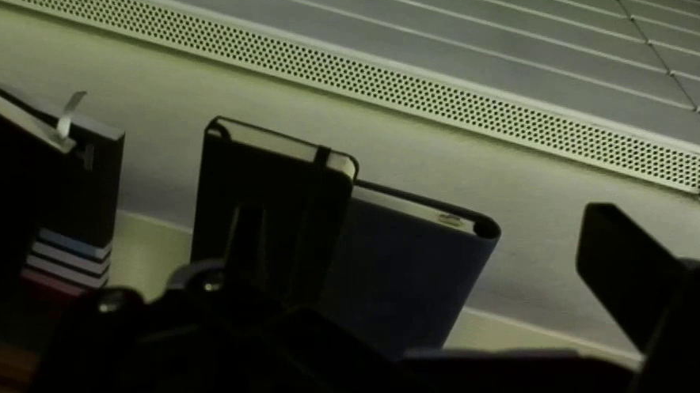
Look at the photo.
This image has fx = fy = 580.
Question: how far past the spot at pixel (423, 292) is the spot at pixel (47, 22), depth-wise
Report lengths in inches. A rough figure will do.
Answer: around 6 in

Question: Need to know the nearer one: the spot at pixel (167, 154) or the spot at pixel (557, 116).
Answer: the spot at pixel (167, 154)

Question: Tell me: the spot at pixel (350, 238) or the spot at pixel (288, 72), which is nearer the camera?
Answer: the spot at pixel (350, 238)

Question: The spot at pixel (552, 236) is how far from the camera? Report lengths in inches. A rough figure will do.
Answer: around 16 in

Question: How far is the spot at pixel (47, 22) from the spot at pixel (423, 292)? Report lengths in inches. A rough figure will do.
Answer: around 15 in

